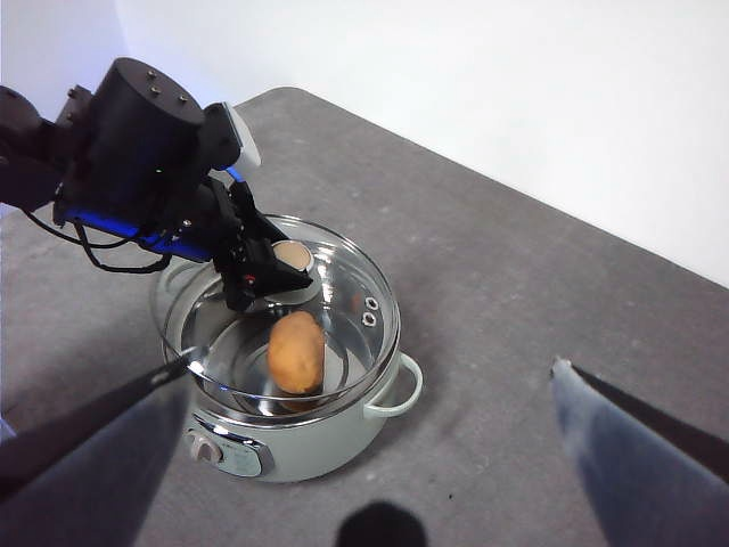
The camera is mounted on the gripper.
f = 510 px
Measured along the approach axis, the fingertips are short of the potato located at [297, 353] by 350 mm.
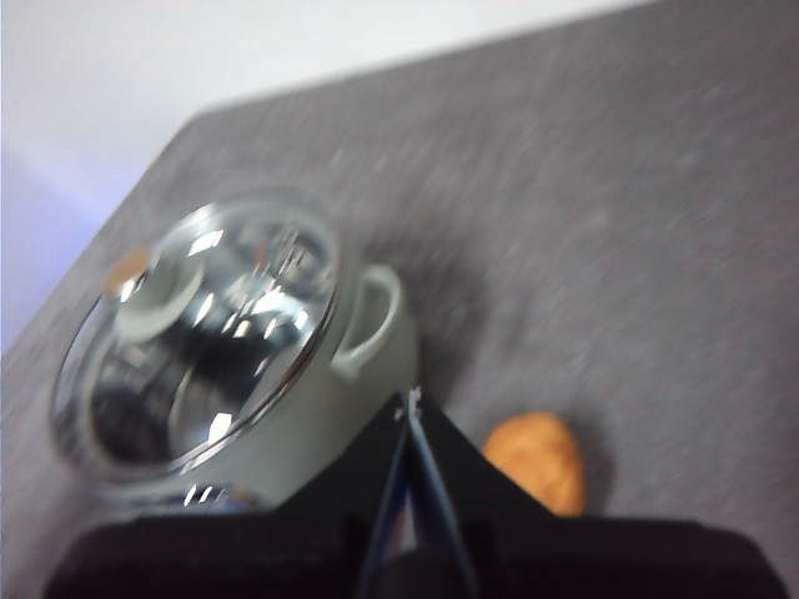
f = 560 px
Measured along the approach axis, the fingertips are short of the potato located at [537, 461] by 148 mm.
